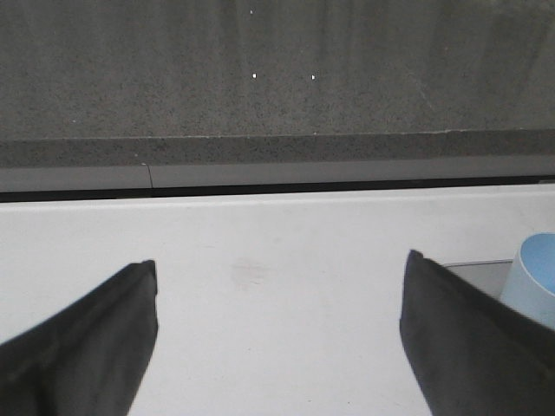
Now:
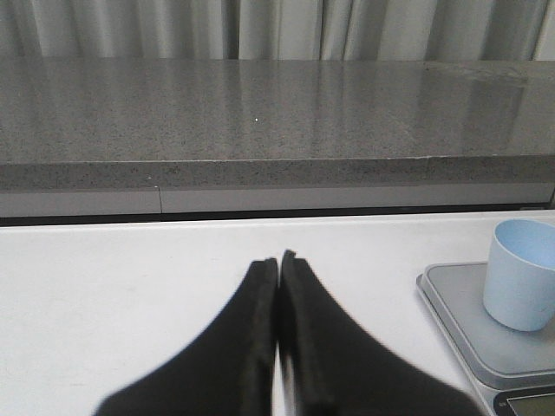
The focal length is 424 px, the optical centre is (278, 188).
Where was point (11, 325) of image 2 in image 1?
out of view
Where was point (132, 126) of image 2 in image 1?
[113, 85]
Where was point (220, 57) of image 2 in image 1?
out of view
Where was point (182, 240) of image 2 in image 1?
[175, 222]
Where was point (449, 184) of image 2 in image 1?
[466, 157]
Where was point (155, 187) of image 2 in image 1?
[143, 164]
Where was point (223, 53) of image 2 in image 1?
out of view
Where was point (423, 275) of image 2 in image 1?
hidden
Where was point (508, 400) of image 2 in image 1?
out of view
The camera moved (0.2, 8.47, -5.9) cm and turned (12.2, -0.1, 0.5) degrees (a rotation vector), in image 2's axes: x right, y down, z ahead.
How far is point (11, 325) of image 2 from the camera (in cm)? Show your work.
In image 1: out of view, so can't triangulate
Estimated depth ≈ 43.2 cm
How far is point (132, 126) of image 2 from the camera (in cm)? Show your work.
In image 1: (113, 85)
Lens distortion: small
Without the rotation = (113, 85) rotated by (-12.2, 0.1, -0.5) degrees = (118, 179)
Parallax in y = 179 - 126 = 53 px
Pixels from centre = 179 - 188 = -9 px
Depth = (focal length × move down - pixels from centre × move ahead) / parallax = (424 × 8.47 - (-9) × (-5.9)) / 53 = (3591.28 - 53.1) / 53 = 3538.18 / 53 = 66.8 cm
